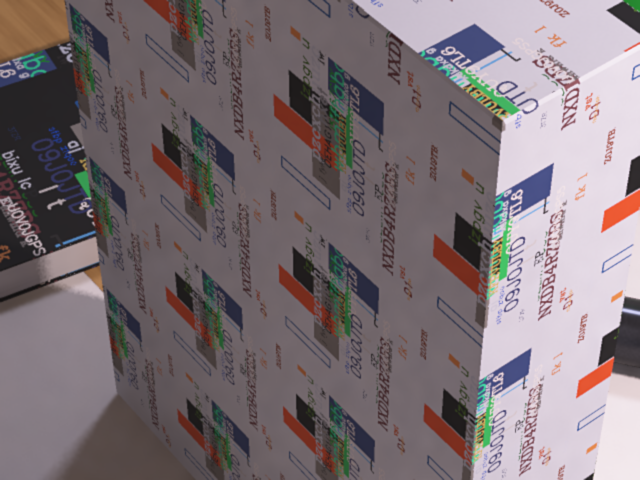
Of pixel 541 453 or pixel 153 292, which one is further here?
pixel 153 292

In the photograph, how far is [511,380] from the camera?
48.3 centimetres

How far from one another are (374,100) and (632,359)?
0.301 metres

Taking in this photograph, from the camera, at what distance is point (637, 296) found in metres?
0.758

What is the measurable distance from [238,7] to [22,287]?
30.3cm

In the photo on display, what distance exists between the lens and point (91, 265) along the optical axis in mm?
770

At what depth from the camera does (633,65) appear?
1.406ft

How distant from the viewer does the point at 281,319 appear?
21.96 inches

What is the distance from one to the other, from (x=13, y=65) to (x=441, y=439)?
39.4 centimetres

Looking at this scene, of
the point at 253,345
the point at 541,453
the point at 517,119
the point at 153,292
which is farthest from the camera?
the point at 153,292

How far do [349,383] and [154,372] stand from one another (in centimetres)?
15.4

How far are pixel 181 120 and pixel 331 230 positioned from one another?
74 millimetres

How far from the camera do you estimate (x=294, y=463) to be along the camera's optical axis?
60.3cm

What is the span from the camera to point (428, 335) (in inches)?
19.04

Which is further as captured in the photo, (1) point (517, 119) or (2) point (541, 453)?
(2) point (541, 453)

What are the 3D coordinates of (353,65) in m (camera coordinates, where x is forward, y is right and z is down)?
(0.450, 0.008, -0.043)

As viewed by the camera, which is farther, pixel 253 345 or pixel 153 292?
pixel 153 292

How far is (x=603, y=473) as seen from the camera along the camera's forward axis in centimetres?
69.5

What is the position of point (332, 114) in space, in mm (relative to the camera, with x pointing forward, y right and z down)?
(471, 3, -32)

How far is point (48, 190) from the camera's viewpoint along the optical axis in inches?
30.57

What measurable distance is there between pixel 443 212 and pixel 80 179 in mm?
360

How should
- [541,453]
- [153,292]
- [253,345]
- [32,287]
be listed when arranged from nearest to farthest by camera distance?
[541,453] → [253,345] → [153,292] → [32,287]

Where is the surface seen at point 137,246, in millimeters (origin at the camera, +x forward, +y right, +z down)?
(630, -63, 2)
